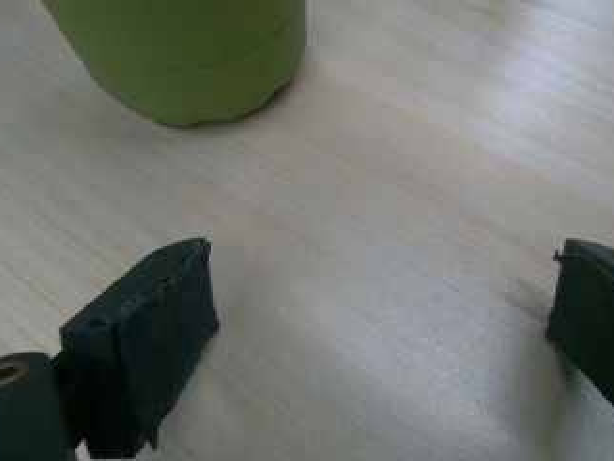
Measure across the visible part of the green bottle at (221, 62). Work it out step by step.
Real size ≈ 6.0 cm
Endpoints: (83, 62), (298, 62)
Apparent size = 298 − 83 = 215 px
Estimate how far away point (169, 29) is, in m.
0.10
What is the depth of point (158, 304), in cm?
6.7
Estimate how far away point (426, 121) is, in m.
0.13
